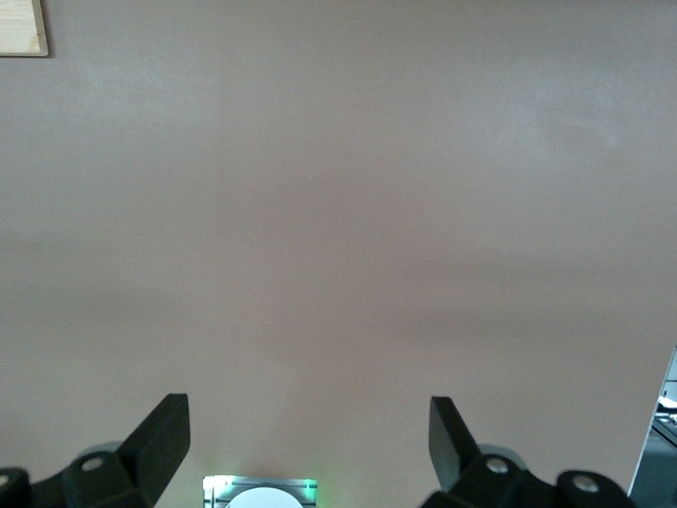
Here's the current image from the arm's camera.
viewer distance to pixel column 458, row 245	62.0 cm
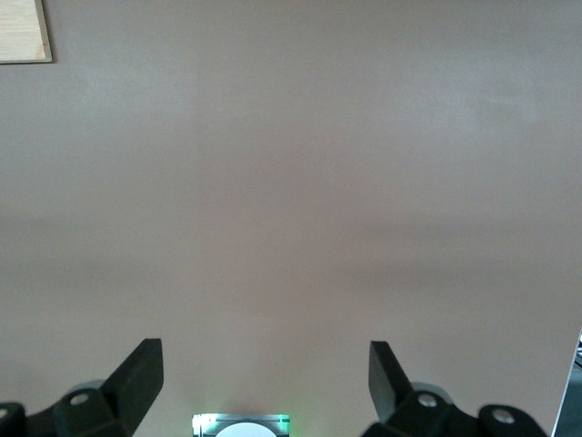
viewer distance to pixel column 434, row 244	64.3 cm
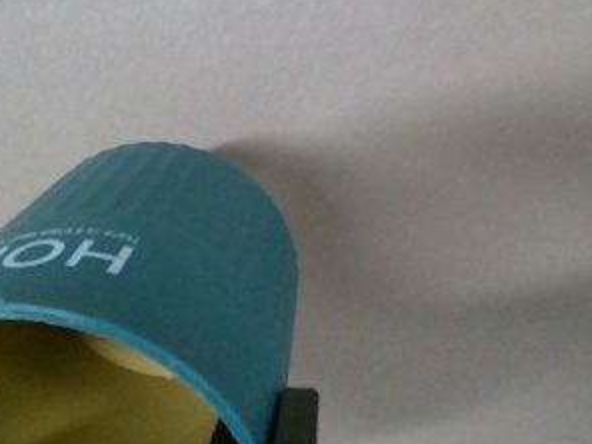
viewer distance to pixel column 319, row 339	27.3 cm
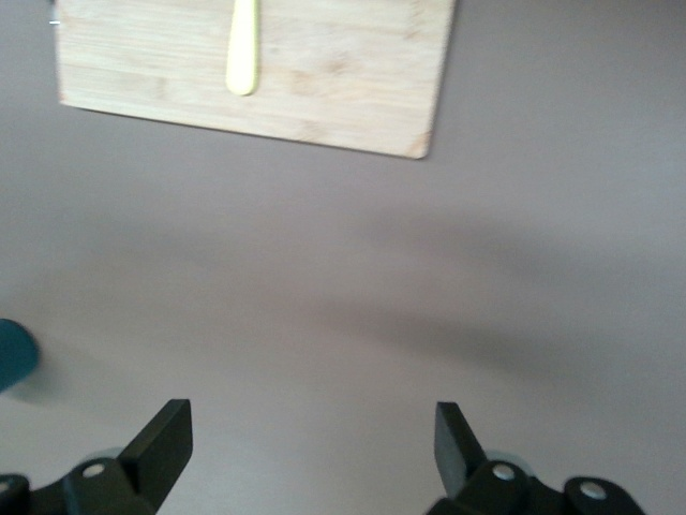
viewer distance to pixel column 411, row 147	34.3 cm
